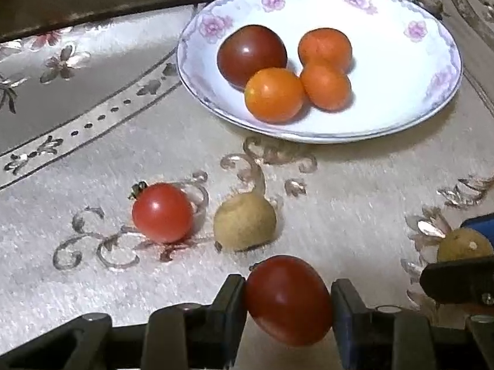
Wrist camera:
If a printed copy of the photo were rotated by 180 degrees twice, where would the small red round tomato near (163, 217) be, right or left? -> left
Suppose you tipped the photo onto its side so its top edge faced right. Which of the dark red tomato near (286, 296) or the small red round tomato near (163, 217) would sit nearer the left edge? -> the dark red tomato
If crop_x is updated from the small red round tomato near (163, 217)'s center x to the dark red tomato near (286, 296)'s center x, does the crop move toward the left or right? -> right
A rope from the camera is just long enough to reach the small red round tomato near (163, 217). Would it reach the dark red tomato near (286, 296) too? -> yes
